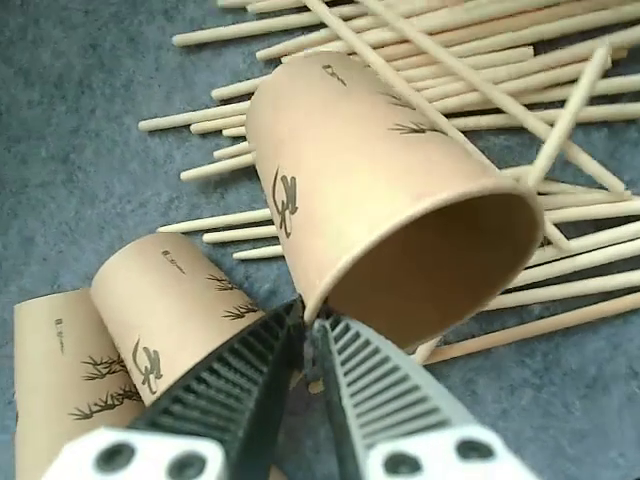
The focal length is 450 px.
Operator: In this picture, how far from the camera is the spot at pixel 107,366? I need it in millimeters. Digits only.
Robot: 215
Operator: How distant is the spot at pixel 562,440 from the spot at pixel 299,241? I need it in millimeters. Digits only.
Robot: 146
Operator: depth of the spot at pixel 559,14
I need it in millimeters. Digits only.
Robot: 172
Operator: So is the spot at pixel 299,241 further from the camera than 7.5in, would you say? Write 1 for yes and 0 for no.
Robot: 0
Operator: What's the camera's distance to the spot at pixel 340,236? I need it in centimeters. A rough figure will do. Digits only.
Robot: 11
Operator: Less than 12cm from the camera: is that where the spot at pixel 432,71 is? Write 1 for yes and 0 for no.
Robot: 0
